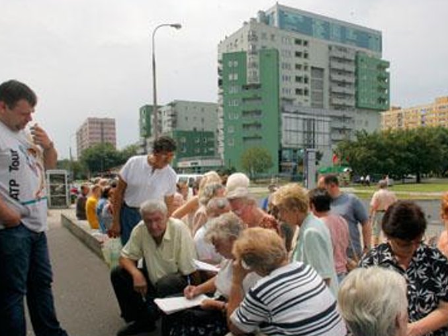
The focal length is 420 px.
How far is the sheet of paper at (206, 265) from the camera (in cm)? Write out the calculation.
Edges: (193, 262), (219, 270)
True span ≈ 27.5 cm
Span in the image = √((219 − 193)² + (270 − 262)²) = 27 px
Depth = focal length × true span / span in the image = 420 × 27.5 / 27 = 427.8 cm
